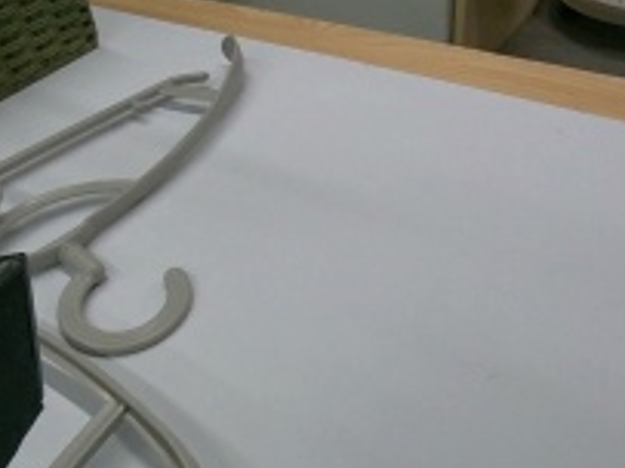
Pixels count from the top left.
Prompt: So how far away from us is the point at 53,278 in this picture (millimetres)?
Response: 337

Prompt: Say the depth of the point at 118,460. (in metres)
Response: 0.255

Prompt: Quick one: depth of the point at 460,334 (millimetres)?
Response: 294

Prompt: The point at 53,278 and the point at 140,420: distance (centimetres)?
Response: 10.9

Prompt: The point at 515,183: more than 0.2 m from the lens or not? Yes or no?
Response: Yes

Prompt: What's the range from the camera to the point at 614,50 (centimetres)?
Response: 171.9

